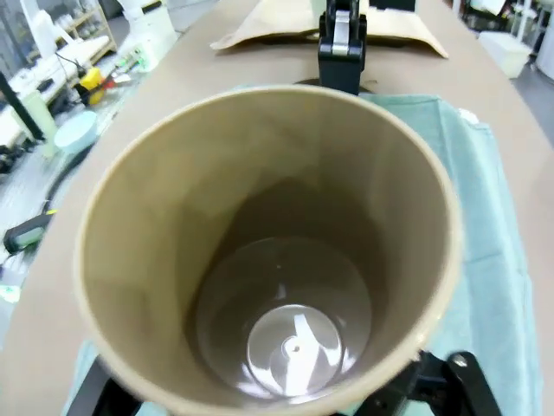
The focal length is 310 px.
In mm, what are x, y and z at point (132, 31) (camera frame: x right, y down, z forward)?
(-391, -500, 678)

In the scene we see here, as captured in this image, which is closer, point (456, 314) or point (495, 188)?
point (456, 314)

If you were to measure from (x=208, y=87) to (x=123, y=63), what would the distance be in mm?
512

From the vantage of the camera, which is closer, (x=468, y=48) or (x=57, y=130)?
(x=468, y=48)

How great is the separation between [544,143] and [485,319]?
27.6cm

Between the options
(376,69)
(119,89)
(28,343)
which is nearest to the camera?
(28,343)

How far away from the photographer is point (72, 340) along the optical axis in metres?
0.217

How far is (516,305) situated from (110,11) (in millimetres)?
5849

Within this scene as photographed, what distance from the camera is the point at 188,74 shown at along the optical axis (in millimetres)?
436

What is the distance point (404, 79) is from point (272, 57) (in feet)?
0.650

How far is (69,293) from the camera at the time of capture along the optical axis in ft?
0.801

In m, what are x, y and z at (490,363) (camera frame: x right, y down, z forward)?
(0.140, 0.096, 0.157)

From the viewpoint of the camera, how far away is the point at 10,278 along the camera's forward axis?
409mm

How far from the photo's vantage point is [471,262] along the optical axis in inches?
8.02

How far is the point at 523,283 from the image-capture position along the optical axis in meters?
0.199

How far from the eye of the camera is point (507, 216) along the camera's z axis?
237 millimetres

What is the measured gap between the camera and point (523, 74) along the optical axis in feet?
6.168

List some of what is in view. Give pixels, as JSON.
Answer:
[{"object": "tan-brown tumbler", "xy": [269, 260]}]
